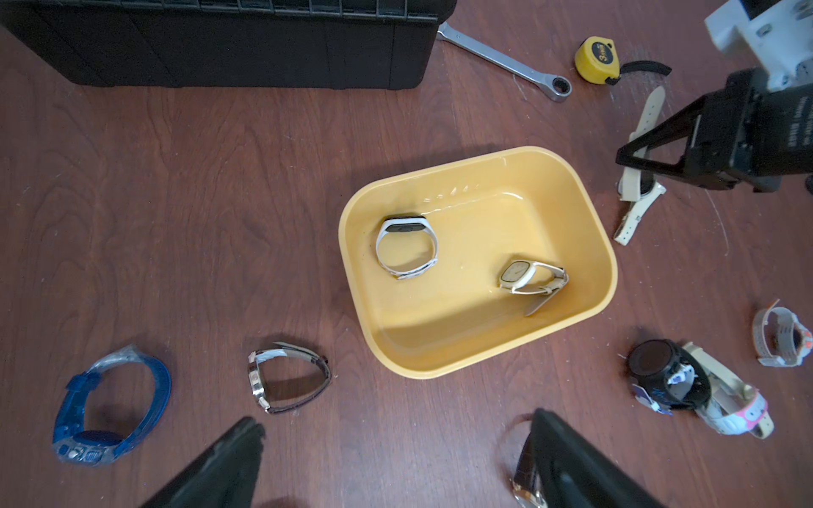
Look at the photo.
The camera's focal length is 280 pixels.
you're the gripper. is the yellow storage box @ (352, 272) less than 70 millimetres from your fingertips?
nope
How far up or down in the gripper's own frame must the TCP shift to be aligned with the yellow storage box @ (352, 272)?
34 millimetres down
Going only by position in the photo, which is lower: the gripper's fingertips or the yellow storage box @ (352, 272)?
the gripper's fingertips
